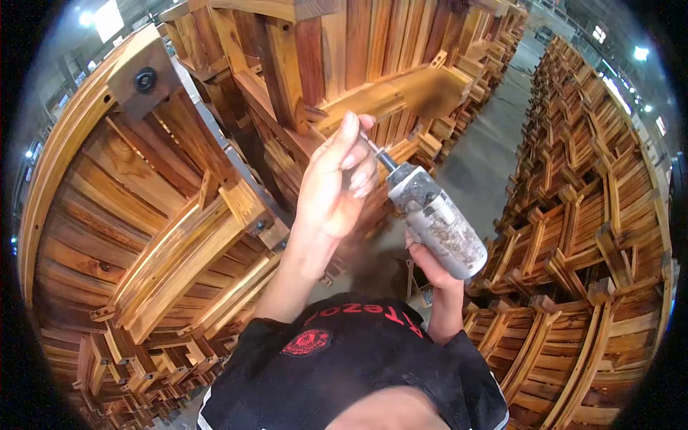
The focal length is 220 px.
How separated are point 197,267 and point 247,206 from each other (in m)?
0.158

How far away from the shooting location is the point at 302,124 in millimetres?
333

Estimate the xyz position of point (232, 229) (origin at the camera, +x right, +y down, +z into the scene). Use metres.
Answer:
(-0.202, 0.035, 0.338)

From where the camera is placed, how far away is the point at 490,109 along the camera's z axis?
2212 millimetres

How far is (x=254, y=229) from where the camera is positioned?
303mm

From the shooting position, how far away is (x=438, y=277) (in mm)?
227

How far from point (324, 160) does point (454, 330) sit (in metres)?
0.354

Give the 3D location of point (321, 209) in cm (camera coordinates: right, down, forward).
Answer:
(-2.8, 0.0, 21.3)

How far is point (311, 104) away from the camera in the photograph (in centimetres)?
36.6

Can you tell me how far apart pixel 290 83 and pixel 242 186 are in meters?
0.169

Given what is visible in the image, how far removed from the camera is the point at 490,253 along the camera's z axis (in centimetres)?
146.4

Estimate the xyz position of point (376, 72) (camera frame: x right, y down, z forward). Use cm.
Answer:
(5.7, -29.3, 40.6)

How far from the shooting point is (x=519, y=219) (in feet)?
4.202

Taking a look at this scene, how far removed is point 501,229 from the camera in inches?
59.88

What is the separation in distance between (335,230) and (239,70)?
0.537 m

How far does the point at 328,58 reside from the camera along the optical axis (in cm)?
30.8

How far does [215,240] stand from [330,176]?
26.1cm

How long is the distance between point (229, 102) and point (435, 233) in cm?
78.4
